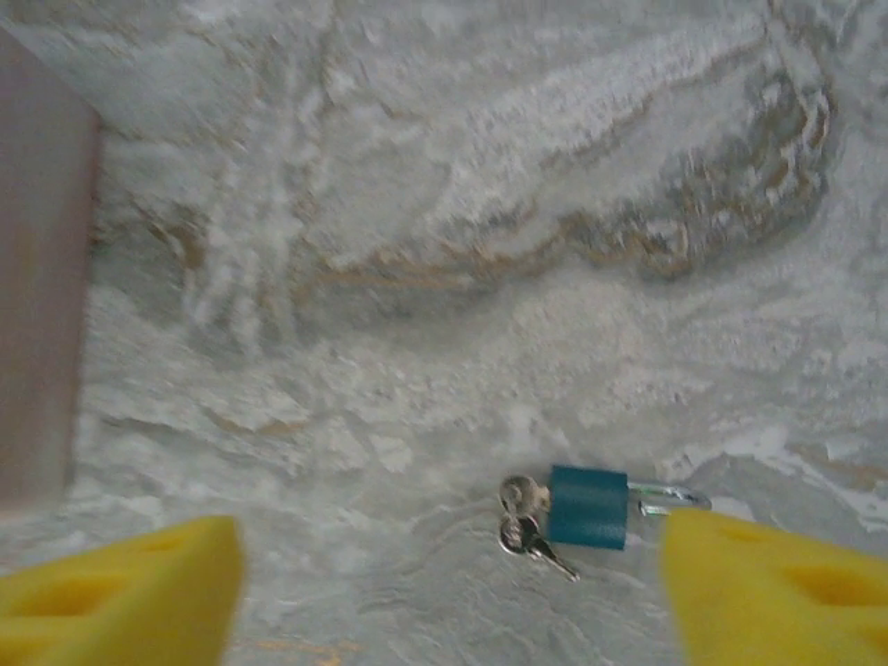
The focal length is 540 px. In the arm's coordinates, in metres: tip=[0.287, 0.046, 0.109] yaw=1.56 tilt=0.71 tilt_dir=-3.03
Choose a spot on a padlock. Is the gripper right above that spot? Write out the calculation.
Padlock: pixel (587, 507)
Where the gripper would land: (480, 509)
Offset right in the picture ≈ 0.034 m
Offset up in the picture ≈ 0.001 m
Picture right, in the arm's axes = (cos(yaw), sin(yaw)) = (cos(1.56), sin(1.56)) = (0.011, 1.000)
Picture up, in the arm's axes = (-sin(yaw), cos(yaw)) = (-1.000, 0.011)
Move = offset right × picture right + offset up × picture up = 0.034 × (0.011, 1.000) + 0.001 × (-1.000, 0.011) = (-0.001, 0.034) m
New position = tip + move = (0.287, 0.046) + (-0.001, 0.034) = (0.286, 0.080) m
Distance to move = √((-0.001)² + 0.034²) = 0.034 m
Lined up (within 0.02 m)? 0.034 ≥ 0.02, so no
